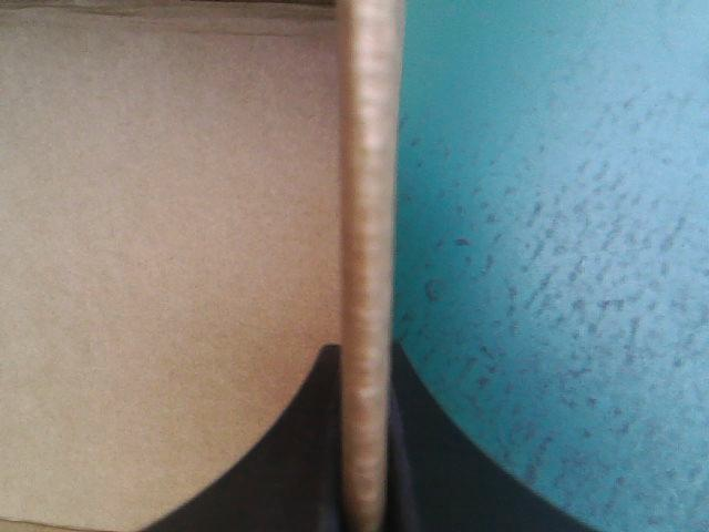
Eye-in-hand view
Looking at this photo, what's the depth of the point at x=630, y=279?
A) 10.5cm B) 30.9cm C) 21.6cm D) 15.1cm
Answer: C
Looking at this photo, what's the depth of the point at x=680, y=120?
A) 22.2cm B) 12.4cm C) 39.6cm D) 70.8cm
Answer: A
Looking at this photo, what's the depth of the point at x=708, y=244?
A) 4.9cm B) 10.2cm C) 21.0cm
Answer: C
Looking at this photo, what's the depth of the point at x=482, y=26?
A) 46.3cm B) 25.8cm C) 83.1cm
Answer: B
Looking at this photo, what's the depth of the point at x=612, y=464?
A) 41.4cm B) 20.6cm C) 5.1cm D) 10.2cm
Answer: B
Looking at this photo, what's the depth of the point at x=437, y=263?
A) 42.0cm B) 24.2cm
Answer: B
